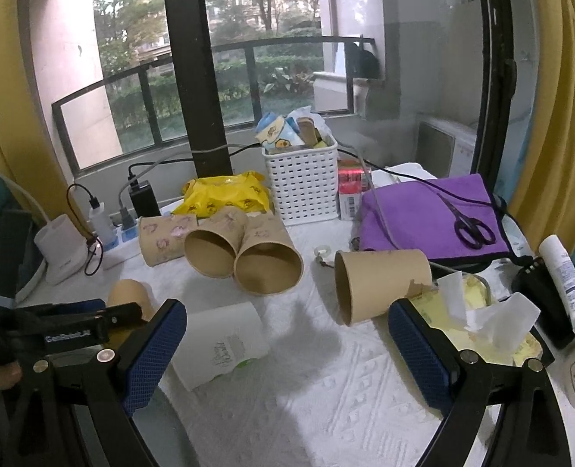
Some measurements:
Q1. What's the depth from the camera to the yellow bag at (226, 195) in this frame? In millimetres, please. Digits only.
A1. 374

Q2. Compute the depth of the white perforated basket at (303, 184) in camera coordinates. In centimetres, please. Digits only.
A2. 35.4

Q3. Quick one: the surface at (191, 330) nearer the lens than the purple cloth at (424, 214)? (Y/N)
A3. Y.

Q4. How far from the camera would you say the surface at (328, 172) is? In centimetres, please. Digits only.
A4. 34.5

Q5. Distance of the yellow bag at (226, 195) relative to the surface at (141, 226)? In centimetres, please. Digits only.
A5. 12.9

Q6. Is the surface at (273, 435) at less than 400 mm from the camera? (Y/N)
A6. Y.

